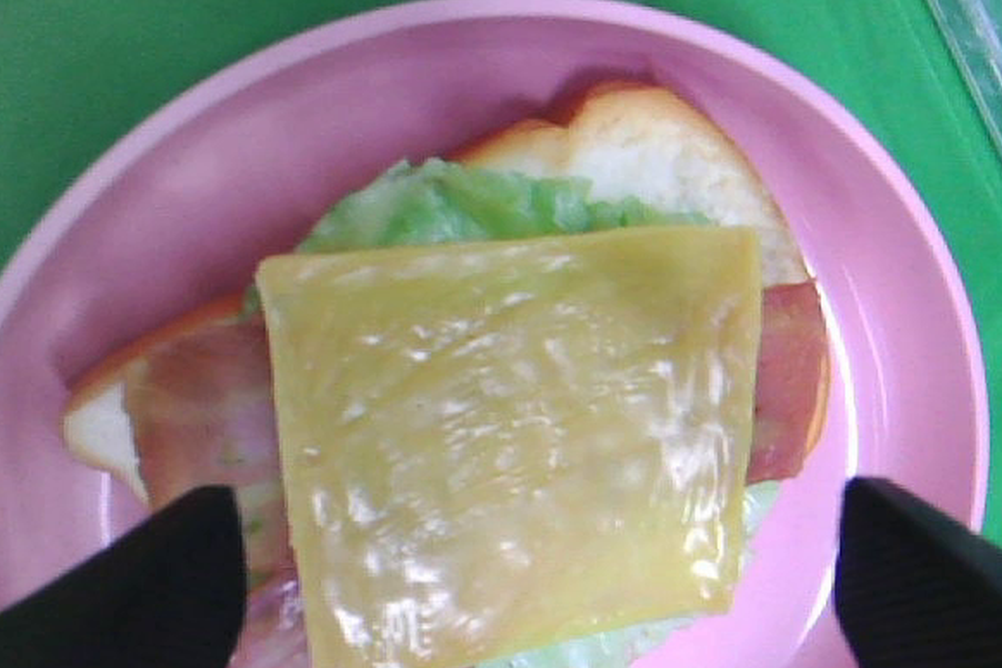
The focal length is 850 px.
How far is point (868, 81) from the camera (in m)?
0.198
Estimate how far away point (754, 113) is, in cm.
16.7
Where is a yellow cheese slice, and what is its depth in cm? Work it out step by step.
Location: (516, 416)
Opposite edges: (286, 483), (751, 421)
Span in pixels = sqrt((751 - 286)^2 + (483 - 421)^2) = 469 px
Real span: about 8.7 cm
Distance = focal length * real span / span in pixels = 850 * 8.7 / 469 = 15.8 cm
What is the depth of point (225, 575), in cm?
11.4
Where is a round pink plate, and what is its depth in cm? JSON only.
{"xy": [228, 173], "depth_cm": 14.7}
